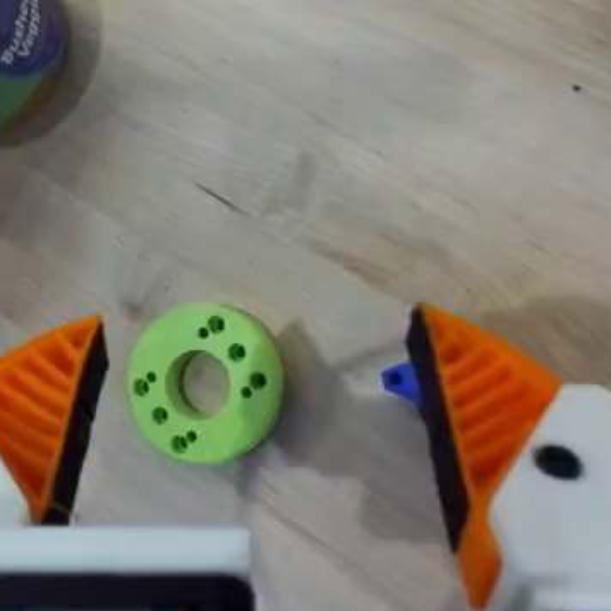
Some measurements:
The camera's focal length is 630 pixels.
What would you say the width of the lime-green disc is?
Roughly 8.9 centimeters
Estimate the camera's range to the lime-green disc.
Roughly 34.5 centimeters
